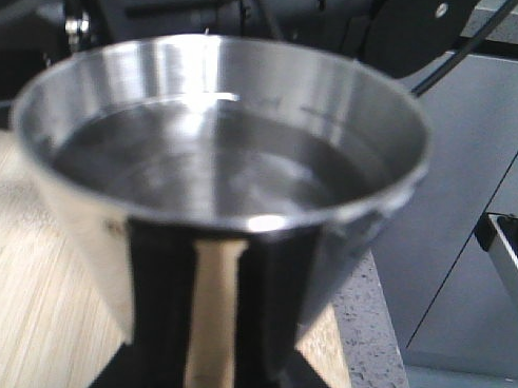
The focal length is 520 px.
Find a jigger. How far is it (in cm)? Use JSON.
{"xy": [222, 175], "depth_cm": 10.3}
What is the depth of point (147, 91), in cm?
10.0
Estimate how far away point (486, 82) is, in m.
0.742
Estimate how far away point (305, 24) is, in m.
0.226
